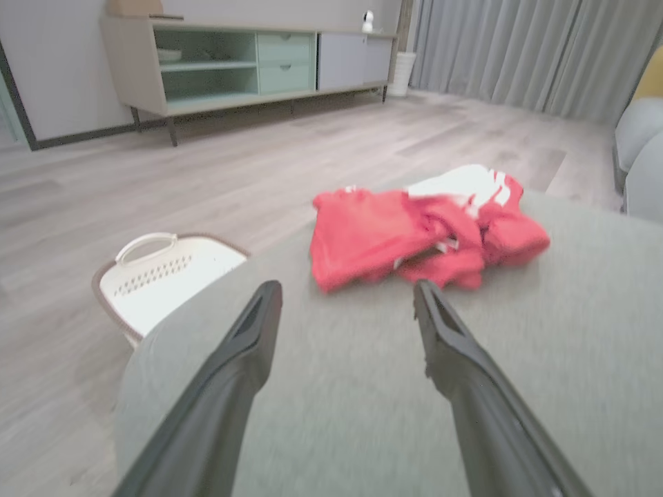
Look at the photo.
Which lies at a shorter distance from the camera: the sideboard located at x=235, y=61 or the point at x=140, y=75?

The point at x=140, y=75

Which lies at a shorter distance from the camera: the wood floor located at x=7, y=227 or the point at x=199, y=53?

The wood floor located at x=7, y=227

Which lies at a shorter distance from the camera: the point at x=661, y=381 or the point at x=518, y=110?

The point at x=661, y=381

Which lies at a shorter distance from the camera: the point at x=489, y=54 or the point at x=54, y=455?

The point at x=54, y=455

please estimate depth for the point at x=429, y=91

12.0 feet

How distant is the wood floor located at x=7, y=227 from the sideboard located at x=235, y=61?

4.1 feet

